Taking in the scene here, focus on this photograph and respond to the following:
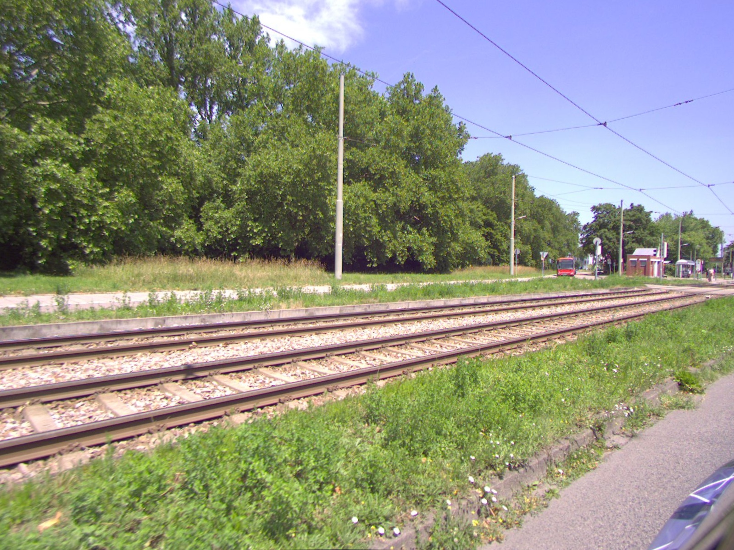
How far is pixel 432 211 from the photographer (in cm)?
4802

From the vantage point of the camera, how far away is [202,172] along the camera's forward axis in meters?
33.5

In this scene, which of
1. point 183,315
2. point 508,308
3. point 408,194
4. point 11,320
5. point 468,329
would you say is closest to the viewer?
point 11,320

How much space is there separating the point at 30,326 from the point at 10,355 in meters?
1.30

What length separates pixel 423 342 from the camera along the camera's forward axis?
8576mm

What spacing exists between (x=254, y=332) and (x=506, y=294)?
13784mm

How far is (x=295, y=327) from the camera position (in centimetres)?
986

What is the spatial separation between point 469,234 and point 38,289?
161 ft

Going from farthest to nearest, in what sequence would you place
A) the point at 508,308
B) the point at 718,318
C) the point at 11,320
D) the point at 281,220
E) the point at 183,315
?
the point at 281,220
the point at 508,308
the point at 718,318
the point at 183,315
the point at 11,320

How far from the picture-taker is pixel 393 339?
322 inches

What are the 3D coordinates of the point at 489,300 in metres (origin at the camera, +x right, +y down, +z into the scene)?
(4.77, 0.98, 18.16)

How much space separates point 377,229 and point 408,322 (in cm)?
2900

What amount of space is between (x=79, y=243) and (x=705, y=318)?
24.2 metres

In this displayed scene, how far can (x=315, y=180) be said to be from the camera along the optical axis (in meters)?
35.9

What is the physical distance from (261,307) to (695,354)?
8.27 m

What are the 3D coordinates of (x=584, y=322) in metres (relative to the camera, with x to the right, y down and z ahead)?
(5.74, 1.21, 12.48)

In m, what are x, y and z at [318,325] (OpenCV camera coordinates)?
(-1.10, 1.10, 10.18)

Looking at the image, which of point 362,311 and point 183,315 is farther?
point 362,311

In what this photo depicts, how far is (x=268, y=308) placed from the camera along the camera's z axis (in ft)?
36.3

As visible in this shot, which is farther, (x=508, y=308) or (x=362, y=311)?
(x=508, y=308)

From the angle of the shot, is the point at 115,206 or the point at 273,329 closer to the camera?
the point at 273,329

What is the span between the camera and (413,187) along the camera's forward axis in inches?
1731

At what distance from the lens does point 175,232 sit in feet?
95.6
